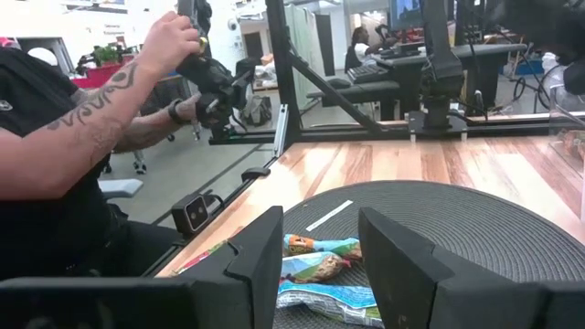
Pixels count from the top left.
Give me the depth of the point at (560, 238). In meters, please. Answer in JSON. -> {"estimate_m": 0.33}
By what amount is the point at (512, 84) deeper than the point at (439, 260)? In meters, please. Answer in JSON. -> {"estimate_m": 3.38}
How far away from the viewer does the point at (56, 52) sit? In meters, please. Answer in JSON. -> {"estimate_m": 3.19}
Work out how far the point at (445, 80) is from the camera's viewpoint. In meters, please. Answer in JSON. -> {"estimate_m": 0.63}
